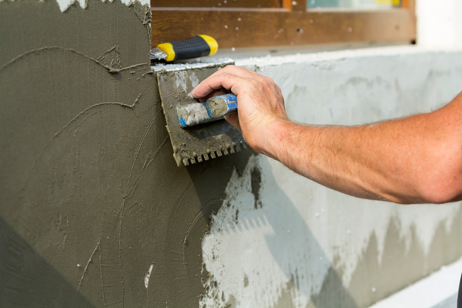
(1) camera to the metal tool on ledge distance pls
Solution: 929 mm
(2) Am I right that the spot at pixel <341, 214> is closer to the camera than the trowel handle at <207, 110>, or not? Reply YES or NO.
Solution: NO
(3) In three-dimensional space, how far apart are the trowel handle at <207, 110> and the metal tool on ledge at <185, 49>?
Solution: 137 mm
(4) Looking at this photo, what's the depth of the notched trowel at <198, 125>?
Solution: 870 mm
